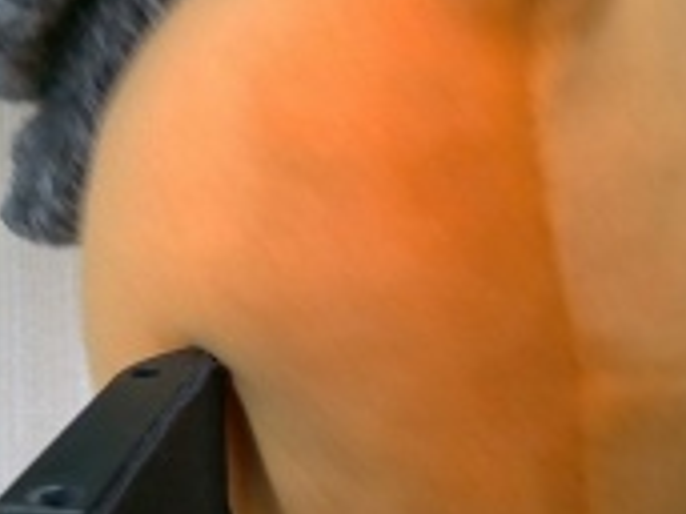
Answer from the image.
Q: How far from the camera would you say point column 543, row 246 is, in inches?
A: 3.0 in
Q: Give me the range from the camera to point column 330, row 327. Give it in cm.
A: 8.2 cm
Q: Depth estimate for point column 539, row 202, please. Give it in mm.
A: 76 mm
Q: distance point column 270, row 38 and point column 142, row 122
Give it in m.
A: 0.021 m
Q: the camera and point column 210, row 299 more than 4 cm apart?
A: yes
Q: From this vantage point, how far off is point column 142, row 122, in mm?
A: 95 mm
